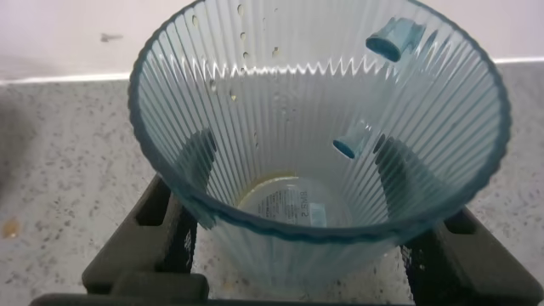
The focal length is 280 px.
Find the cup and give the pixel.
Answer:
(314, 110)

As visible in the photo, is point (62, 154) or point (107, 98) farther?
point (107, 98)

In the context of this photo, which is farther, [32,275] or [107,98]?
[107,98]

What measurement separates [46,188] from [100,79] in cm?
11.2

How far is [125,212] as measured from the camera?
181 millimetres

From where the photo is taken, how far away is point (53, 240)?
0.170m

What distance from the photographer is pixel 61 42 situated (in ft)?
0.738

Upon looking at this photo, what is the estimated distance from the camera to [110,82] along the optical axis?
0.251 meters

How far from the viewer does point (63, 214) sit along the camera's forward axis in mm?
180

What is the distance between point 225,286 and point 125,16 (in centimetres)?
20.9

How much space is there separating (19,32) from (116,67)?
0.070 m

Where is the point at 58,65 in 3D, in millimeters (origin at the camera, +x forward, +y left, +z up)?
(241, 187, 80)

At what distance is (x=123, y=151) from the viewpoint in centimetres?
20.8

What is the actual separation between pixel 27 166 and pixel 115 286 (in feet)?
0.660

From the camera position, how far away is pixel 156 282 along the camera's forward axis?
61mm

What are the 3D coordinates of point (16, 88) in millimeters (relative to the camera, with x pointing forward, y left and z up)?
(245, 228, 60)

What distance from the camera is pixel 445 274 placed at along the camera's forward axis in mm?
72

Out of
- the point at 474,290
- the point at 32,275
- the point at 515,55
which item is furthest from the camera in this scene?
the point at 515,55
